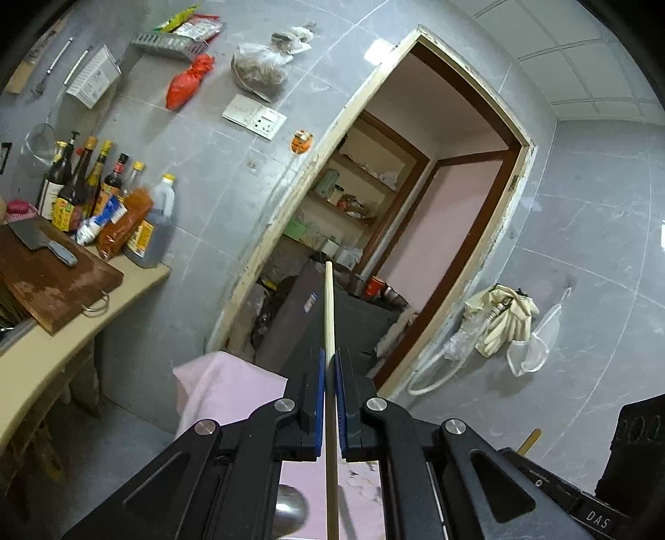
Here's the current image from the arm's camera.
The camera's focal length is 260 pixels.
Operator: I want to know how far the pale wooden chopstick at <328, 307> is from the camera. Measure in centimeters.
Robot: 16.1
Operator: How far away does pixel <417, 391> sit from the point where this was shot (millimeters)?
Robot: 895
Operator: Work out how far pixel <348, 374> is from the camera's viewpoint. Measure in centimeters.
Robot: 9.8
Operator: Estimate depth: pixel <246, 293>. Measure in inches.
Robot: 30.4
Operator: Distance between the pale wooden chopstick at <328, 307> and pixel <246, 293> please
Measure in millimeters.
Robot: 662
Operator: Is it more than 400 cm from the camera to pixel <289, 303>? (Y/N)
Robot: N
